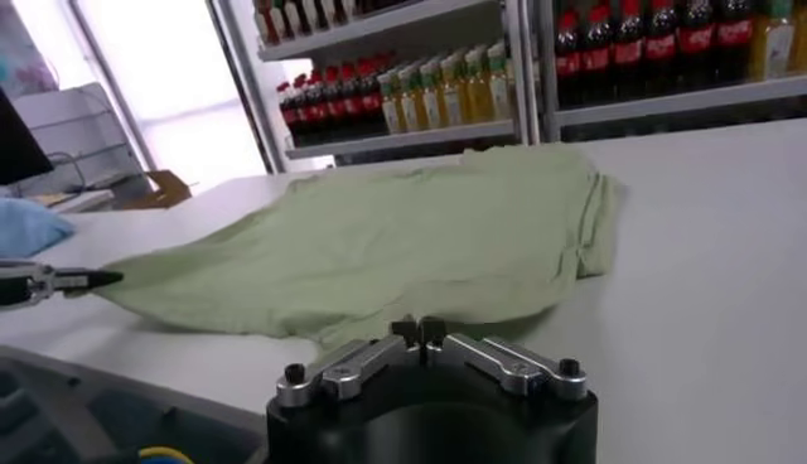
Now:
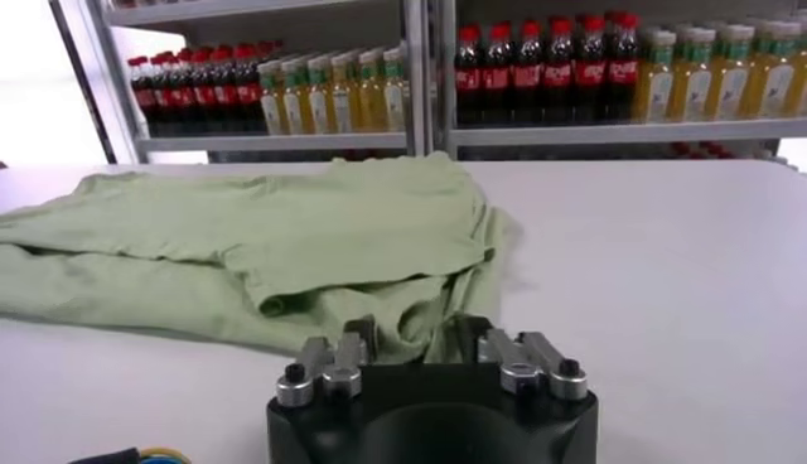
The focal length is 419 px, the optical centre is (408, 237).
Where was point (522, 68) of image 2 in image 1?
[623, 45]
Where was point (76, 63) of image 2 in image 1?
[242, 94]
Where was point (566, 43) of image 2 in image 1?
[669, 13]
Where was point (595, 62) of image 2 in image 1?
[702, 27]
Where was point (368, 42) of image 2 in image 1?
[471, 42]
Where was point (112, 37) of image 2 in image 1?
[252, 67]
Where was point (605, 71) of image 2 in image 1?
[714, 34]
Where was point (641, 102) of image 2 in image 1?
[757, 60]
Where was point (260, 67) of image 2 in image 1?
[380, 78]
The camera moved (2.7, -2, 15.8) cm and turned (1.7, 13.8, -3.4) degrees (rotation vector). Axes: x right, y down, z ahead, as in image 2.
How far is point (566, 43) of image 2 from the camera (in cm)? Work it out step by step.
Same point in image 1: (669, 13)
Lens distortion: small
With the camera's turn undone = (669, 13) rotated by (-1.7, -13.8, 3.4) degrees = (553, 63)
Shift in y = 63 - 43 = 20 px
Pixels from centre = 63 - 237 = -174 px
Depth = (focal length · move down - pixels from centre · move ahead) / shift = (419 · (-2) - (-174) · 15.8) / 20 = (-838 - (-2749.2)) / 20 = 1911.2 / 20 = 95.6 cm
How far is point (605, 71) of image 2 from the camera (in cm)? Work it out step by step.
Same point in image 1: (714, 34)
Lens distortion: small
With the camera's turn undone = (714, 34) rotated by (-1.7, -13.8, 3.4) degrees = (587, 87)
Shift in x = 587 - 605 = -18 px
Pixels from centre = 587 - 408 = 179 px
Depth = (focal length · move right - pixels from centre · move ahead) / shift = (419 · 2.7 - 179 · 15.8) / (-18) = (1131.3 - 2828.2) / (-18) = -1696.9 / (-18) = 94.3 cm
